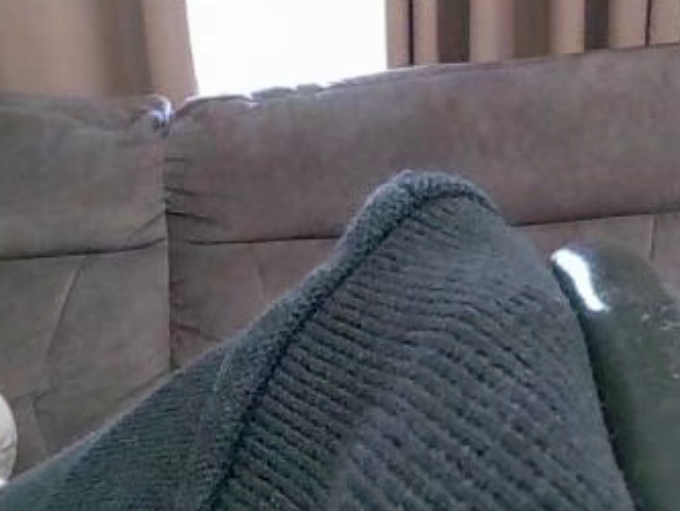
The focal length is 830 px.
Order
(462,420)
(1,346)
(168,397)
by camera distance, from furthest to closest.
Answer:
(1,346) → (168,397) → (462,420)

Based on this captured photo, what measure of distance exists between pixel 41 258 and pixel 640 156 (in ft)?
2.395

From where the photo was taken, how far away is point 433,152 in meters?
1.004

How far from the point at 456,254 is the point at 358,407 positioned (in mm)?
18

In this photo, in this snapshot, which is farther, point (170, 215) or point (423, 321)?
point (170, 215)

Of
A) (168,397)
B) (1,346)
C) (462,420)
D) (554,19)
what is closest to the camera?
(462,420)

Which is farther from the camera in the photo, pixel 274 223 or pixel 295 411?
pixel 274 223

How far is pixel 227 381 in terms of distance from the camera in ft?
0.271

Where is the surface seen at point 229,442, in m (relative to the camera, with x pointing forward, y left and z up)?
(0.077, 0.010, -0.017)

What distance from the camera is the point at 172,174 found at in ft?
3.371

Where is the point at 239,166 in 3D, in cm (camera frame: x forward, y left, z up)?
(101.5, 11.9, 10.7)

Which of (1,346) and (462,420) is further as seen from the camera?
(1,346)

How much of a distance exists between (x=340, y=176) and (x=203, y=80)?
1.254ft

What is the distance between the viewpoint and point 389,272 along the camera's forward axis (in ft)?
0.253

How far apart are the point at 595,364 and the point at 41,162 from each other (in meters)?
1.010

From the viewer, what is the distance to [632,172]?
3.291 ft

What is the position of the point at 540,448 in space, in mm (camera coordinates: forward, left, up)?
(59, -15, -14)

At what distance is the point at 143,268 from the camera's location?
100.7 centimetres

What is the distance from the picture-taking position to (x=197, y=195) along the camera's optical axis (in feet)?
3.347

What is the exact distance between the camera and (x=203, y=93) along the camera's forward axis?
1280 mm

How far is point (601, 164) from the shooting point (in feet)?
3.291

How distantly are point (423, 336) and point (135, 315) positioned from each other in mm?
959

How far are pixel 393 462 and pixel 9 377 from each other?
98.2 cm
